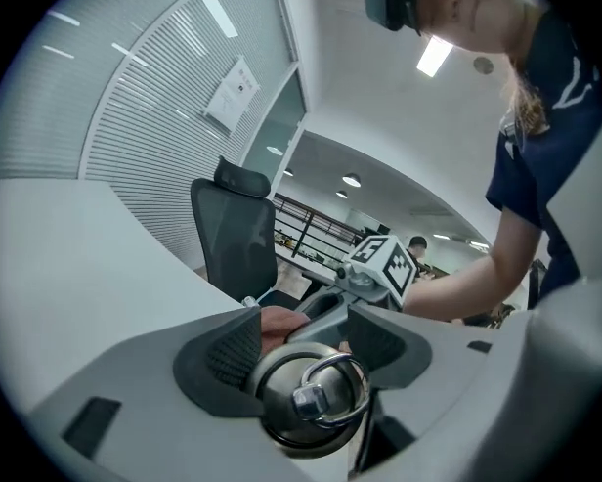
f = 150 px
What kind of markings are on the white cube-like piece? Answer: Black-and-white square marker patterns
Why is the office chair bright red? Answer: The office chair isn't red; it's dark grey or black.
How far is point (215, 110) from me, looking through this camera? Report lengths in inches. A rough figure will do. Answer: 26
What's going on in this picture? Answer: A fisheye view from a gripper shows its jaws around a round metallic object with a loop on top, with a person leaning in from the right and an office space behind.
